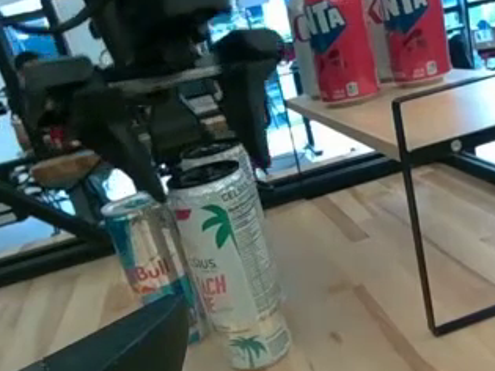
To set a sponge in the same half of the image as the red strawberry can at [335, 3], should the robot put it in the right or left half?
right
In the camera's view, which way would the silver can at [227, 252] need to slide to line up with the red strawberry can at [335, 3]: left or right?
right
